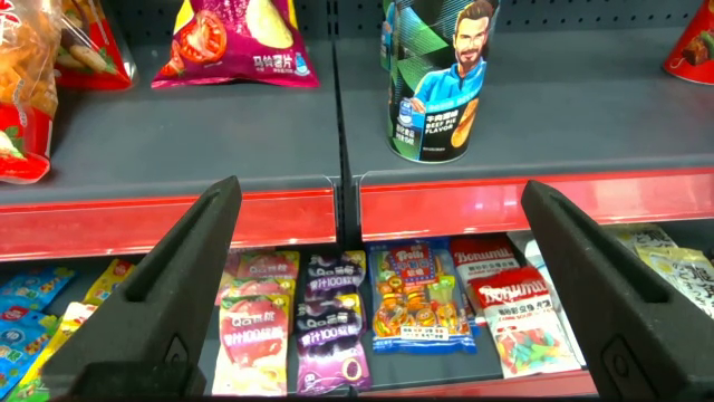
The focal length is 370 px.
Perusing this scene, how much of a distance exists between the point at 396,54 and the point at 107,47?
0.32 m

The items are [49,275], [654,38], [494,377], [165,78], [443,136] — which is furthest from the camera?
[49,275]

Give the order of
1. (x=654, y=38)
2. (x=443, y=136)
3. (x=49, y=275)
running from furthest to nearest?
(x=49, y=275) → (x=654, y=38) → (x=443, y=136)

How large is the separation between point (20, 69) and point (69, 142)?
61 mm

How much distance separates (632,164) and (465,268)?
0.42 metres

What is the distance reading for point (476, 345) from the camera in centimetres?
58.6

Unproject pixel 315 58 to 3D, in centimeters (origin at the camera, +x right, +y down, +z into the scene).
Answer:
(-5.3, -17.8, 43.1)

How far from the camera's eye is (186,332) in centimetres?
8.4

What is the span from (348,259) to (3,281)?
692 millimetres

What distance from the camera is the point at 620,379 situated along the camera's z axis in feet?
0.26

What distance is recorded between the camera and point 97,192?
25.4 centimetres

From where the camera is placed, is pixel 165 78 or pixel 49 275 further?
pixel 49 275

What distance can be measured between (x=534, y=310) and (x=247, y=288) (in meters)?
0.49

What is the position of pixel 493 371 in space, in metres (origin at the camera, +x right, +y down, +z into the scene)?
(0.208, 0.253, 0.569)

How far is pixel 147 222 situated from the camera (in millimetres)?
259

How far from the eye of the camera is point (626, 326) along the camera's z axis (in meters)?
0.08

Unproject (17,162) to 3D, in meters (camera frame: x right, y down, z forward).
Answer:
(-0.240, -0.033, 0.252)

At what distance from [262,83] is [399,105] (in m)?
0.19

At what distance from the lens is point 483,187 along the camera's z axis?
261 millimetres

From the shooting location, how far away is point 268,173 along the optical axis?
265 mm

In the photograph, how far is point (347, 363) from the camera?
0.56 metres

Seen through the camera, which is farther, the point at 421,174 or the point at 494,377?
the point at 494,377

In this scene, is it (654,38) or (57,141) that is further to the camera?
(654,38)
